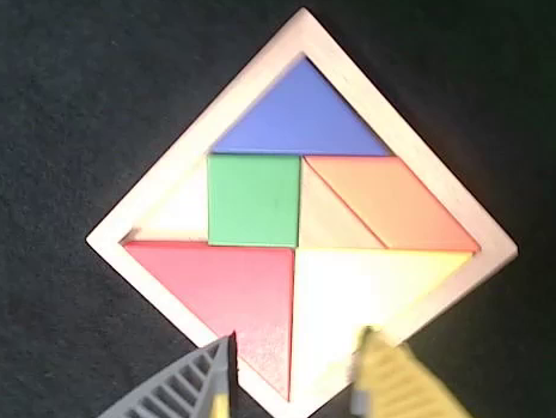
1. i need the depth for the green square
about 0.211 m
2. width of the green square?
about 0.035 m
